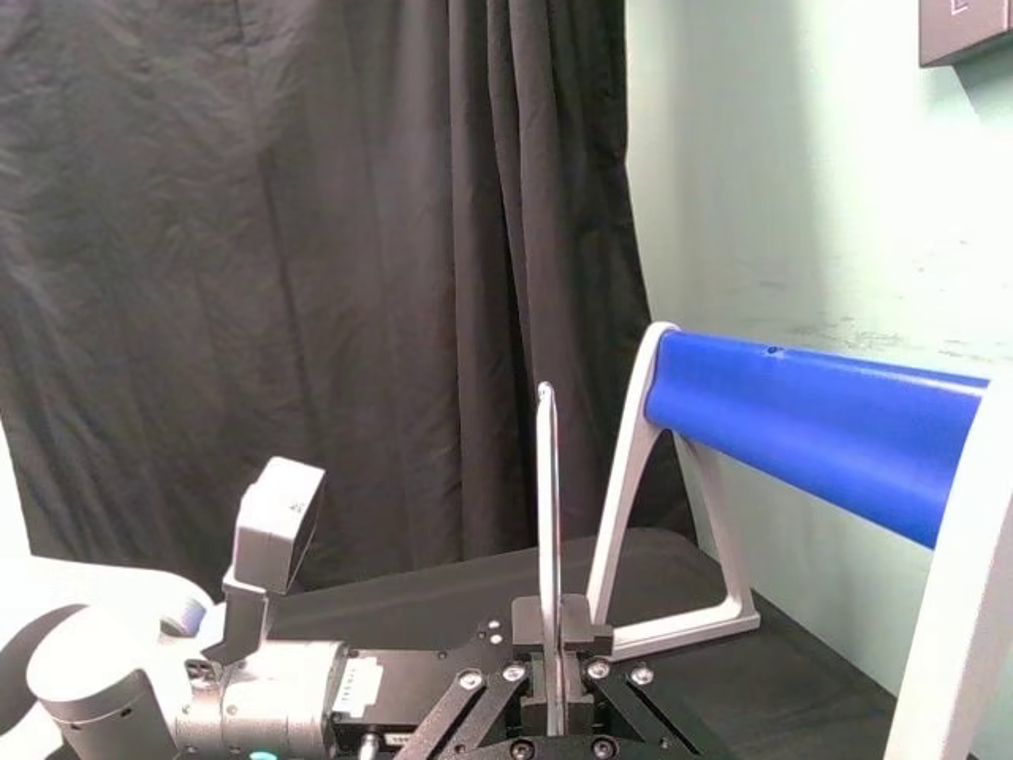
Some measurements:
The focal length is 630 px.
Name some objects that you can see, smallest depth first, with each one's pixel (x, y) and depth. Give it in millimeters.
- blue and white rack: [923, 456]; 256 mm
- black curtain: [356, 239]; 1142 mm

